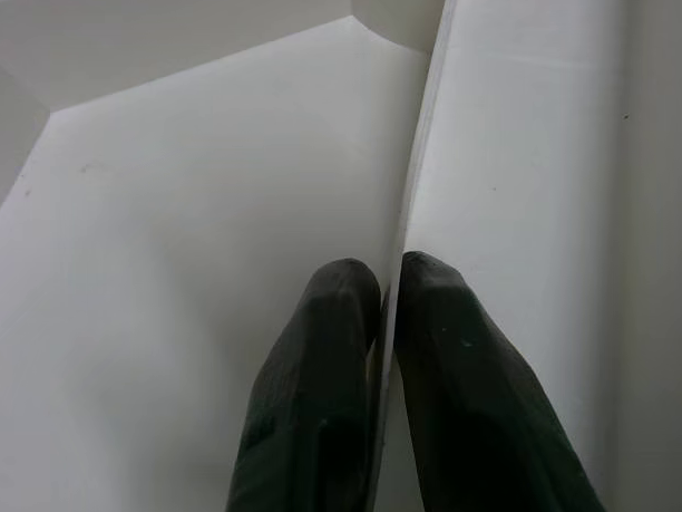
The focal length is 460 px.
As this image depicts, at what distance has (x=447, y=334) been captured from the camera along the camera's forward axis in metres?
0.065

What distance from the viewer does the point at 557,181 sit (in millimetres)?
118

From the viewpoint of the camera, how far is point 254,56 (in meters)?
0.175

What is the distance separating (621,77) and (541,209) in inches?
1.97

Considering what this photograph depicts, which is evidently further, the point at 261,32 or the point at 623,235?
the point at 261,32

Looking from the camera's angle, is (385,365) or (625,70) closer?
(385,365)

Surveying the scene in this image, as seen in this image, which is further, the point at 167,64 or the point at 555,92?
the point at 167,64

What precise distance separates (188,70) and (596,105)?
149 millimetres

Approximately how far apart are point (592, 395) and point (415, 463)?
40 mm

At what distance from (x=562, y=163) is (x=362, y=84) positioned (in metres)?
0.072

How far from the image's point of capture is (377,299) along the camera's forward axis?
0.082m

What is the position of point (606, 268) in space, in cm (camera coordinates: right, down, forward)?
(6.1, 0.3, 10.3)

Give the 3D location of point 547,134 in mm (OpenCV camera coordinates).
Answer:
(57, -34, 125)

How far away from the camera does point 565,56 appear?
13.5cm

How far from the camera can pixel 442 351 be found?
6.4 cm

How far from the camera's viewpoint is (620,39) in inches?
5.28

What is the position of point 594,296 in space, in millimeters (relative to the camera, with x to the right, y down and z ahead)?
(57, 9, 101)

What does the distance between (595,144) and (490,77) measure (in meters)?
0.039

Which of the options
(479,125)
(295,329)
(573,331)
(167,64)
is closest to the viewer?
(295,329)

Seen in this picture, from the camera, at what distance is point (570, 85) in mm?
130

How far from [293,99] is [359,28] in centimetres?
3.6

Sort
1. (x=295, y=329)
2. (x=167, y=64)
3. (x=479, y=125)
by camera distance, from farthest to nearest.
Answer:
(x=167, y=64)
(x=479, y=125)
(x=295, y=329)

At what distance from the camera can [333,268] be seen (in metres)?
0.086
